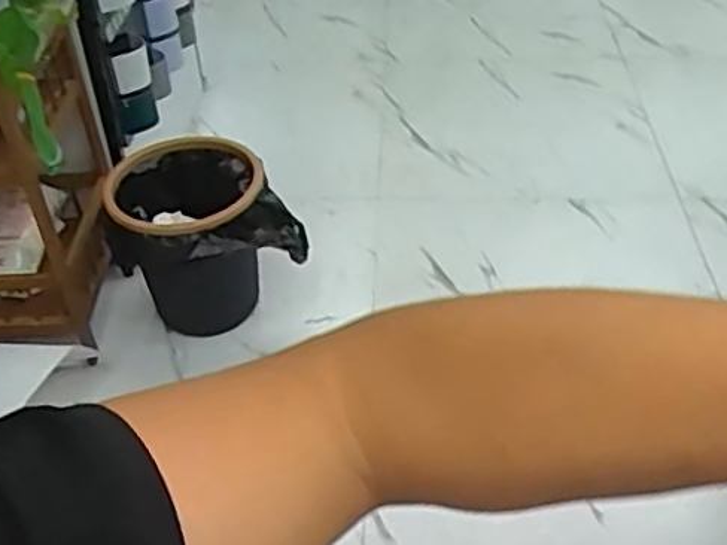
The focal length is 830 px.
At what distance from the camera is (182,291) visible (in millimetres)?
1377

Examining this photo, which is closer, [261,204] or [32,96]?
[32,96]

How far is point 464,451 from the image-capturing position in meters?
0.303

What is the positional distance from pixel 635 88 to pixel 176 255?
1.264 metres

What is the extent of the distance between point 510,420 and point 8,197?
1269 mm

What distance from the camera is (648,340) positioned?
284 mm

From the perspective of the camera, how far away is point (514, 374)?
293 mm

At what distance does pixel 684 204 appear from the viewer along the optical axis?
1693 millimetres

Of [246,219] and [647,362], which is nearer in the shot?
[647,362]

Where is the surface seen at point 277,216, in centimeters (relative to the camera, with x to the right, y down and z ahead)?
(-13.8, -9.0, 133.0)

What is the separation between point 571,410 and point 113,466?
153 mm

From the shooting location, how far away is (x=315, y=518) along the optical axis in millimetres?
311

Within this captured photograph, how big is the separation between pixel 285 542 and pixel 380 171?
5.225ft

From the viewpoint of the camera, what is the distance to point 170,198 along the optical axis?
132.6cm

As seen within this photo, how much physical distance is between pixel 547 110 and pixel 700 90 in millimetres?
439

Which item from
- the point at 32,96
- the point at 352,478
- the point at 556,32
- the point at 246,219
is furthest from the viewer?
the point at 556,32

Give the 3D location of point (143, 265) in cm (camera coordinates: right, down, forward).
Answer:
(-34.1, -1.0, 128.0)

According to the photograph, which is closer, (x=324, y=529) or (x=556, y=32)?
(x=324, y=529)

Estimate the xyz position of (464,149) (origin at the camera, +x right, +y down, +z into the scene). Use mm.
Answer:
(222, -271, 1838)

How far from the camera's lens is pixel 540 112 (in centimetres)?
188.7

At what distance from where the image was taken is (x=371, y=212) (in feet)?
5.604

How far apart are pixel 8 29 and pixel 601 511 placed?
99.7 centimetres

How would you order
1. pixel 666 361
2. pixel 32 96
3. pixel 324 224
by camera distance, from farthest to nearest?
pixel 324 224, pixel 32 96, pixel 666 361
